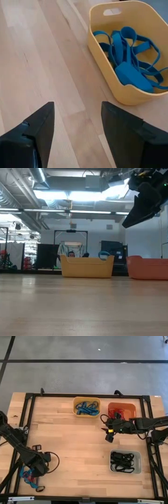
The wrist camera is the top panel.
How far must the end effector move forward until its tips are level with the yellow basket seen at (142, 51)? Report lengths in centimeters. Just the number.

23.6

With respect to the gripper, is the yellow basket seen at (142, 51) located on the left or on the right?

right

